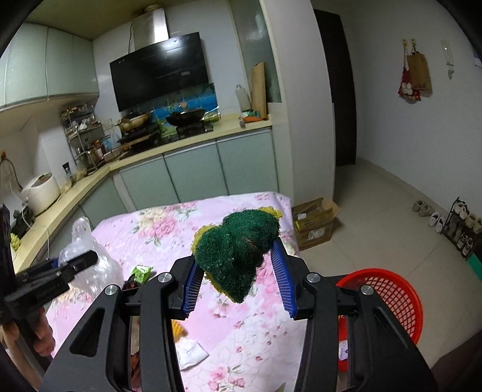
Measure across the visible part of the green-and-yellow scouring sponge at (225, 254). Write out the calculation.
Physical size ≈ 4.8 cm
Opposite edges: (211, 282), (250, 209)
Apparent size = √((250 − 211)² + (282 − 209)²) = 83 px
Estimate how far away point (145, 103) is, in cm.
138.3
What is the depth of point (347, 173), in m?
1.91
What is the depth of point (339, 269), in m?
0.95
